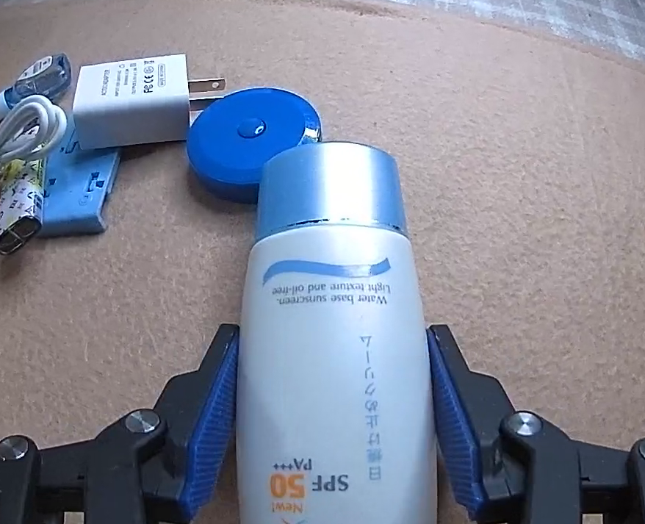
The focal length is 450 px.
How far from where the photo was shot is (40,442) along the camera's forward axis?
11.6 cm

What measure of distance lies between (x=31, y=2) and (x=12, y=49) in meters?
0.083

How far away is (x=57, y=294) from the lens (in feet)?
0.465

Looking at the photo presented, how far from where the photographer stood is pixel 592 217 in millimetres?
148

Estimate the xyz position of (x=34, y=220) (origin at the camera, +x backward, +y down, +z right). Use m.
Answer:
(-0.134, -0.012, -0.099)

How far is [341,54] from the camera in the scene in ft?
0.651

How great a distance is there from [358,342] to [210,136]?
99 millimetres

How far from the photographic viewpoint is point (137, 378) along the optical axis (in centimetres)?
12.7

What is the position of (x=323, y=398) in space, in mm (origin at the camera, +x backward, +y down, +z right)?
(-92, 29, 0)

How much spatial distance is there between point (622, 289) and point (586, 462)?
3.50 inches

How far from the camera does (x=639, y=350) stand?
12.2 cm

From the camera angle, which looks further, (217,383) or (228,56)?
(228,56)

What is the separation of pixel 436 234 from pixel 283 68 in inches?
4.24

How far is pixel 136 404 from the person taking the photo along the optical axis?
12.3cm

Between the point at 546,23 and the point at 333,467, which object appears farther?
the point at 546,23

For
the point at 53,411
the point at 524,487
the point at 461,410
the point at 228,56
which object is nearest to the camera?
the point at 524,487

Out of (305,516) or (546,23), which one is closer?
(305,516)

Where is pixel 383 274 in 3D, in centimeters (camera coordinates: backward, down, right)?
(-10.6, 0.3, 1.4)

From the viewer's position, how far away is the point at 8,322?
5.35 inches

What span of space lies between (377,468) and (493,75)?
17.8 cm

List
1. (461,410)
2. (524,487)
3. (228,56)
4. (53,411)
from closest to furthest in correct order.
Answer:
(524,487), (461,410), (53,411), (228,56)

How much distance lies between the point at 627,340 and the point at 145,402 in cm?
15.3

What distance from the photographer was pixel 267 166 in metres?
0.130
